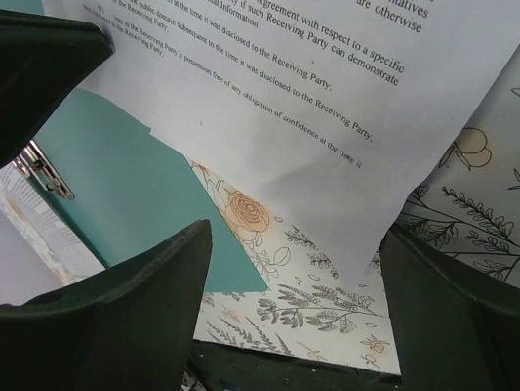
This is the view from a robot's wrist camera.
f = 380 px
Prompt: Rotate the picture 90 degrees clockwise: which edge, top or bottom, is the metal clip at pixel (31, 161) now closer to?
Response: top

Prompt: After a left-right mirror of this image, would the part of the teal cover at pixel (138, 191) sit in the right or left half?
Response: right

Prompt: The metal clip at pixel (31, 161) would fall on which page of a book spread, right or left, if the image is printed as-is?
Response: left

